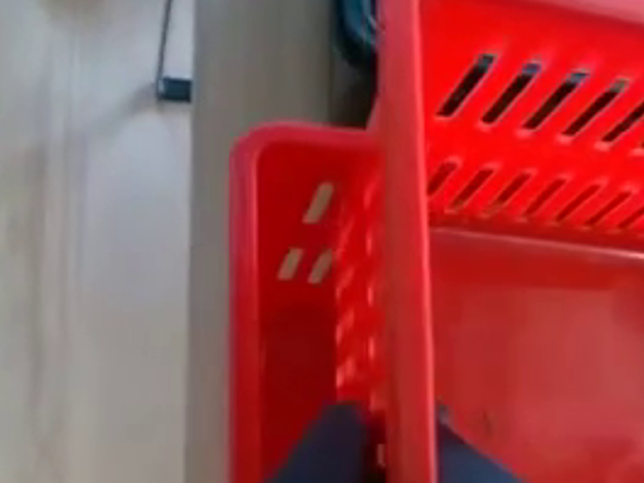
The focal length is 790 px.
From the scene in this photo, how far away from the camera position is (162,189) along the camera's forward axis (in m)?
0.354

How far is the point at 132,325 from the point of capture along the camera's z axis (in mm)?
326

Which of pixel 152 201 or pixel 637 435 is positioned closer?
pixel 637 435

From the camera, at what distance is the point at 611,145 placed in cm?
15.4

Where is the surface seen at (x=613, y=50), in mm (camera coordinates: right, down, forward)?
(46, -30, 129)

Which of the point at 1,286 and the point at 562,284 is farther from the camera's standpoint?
the point at 1,286

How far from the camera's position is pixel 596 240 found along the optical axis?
185 millimetres

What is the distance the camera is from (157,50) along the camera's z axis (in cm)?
38.0

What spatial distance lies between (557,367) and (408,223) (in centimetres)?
9.5

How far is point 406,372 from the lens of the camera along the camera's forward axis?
8.5cm

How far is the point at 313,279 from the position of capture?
0.142 metres

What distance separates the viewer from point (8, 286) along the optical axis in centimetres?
31.8

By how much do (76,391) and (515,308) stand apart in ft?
0.655

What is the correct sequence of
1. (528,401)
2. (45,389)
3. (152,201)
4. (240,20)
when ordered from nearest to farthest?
(528,401), (240,20), (45,389), (152,201)

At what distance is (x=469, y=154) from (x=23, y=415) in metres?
0.222

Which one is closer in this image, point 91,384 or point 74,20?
point 91,384

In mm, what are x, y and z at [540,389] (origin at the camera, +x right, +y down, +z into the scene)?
(47, 32, 169)

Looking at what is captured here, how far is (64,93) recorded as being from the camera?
35.8cm

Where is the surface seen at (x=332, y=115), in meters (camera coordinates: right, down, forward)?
(0.003, -0.033, 0.214)

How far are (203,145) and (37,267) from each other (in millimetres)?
154

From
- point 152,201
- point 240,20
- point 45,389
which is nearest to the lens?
point 240,20

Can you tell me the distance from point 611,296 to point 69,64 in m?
0.273

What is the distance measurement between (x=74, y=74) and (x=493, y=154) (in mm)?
260
